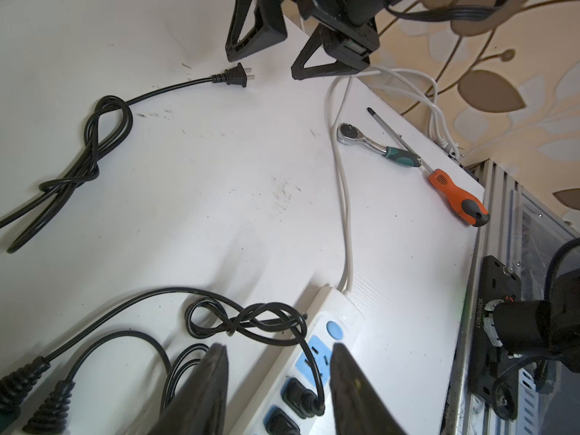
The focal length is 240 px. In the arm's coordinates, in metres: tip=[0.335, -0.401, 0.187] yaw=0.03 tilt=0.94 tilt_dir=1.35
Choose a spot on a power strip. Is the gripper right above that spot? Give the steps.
Power strip: pixel (342, 307)
Spot straight below the gripper: (224, 344)
Error right in the image ≈ 0.117 m
Error up in the image ≈ 0.034 m
Image right, in the arm's axes = (cos(yaw), sin(yaw)) = (cos(0.03), sin(0.03)) = (1.000, 0.030)
Image up, in the arm's axes = (-sin(yaw), cos(yaw)) = (-0.030, 1.000)
Move = error right × image right + error up × image up = 0.117 × (1.000, 0.030) + 0.034 × (-0.030, 1.000) = (0.116, 0.038) m
Goal = tip + move = (0.335, -0.401) + (0.116, 0.038) = (0.451, -0.363) m
Distance to move = √(0.116² + 0.038²) = 0.122 m
Lined up (within 0.02 m)? 0.122 ≥ 0.02, so no
